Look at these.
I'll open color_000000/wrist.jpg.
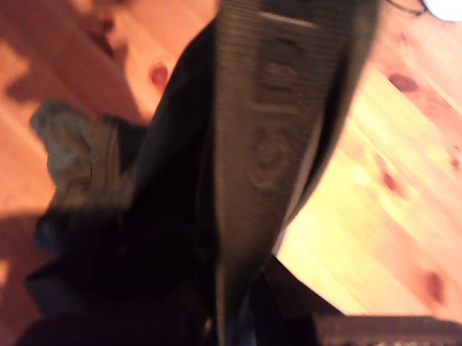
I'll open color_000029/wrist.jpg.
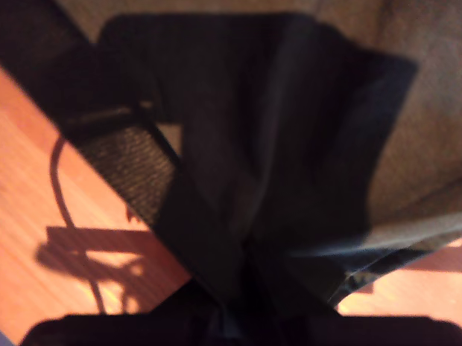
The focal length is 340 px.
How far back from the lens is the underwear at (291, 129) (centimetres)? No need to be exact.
14 centimeters
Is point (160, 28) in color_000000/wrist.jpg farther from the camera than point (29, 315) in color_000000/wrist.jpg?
yes
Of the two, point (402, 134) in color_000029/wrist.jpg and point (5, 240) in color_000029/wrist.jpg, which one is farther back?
point (5, 240) in color_000029/wrist.jpg
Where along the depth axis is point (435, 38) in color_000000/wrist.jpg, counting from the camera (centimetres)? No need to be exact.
46 centimeters
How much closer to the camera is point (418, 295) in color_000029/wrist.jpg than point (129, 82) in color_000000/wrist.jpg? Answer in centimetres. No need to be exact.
16 centimeters
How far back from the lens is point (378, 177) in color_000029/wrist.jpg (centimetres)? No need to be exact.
14 centimeters
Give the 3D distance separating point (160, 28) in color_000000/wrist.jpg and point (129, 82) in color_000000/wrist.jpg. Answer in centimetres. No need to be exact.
7 centimeters
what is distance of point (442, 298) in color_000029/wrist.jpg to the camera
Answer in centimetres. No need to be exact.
15 centimeters
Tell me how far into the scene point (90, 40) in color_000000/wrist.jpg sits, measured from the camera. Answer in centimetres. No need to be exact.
31 centimeters
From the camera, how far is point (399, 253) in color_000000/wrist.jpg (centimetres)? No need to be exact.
33 centimeters
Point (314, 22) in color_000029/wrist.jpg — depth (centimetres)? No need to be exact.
13 centimeters
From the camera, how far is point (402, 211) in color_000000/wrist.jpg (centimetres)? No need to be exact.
35 centimeters
